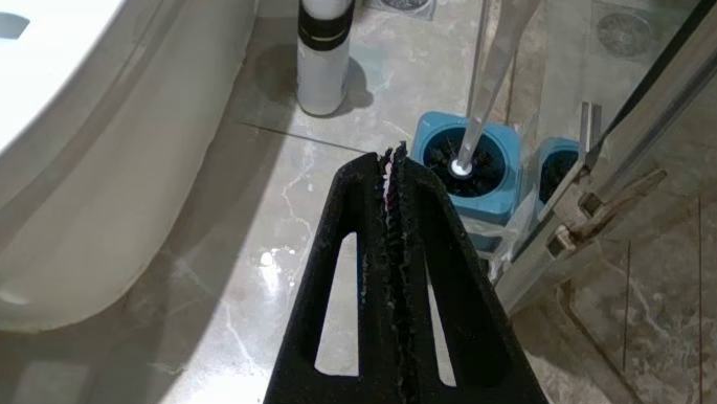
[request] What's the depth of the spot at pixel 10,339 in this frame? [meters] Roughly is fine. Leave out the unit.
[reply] 0.69
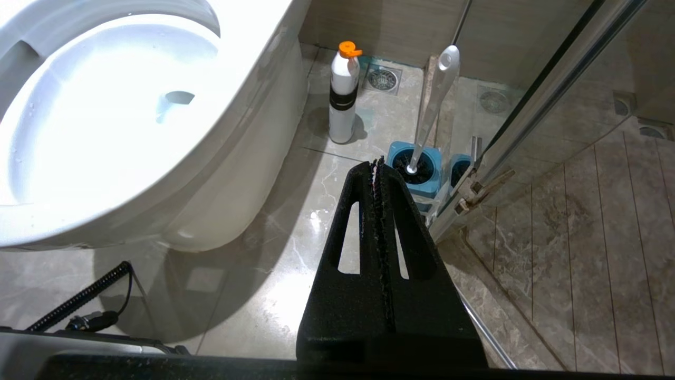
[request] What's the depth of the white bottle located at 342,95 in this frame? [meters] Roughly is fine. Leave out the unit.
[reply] 0.70
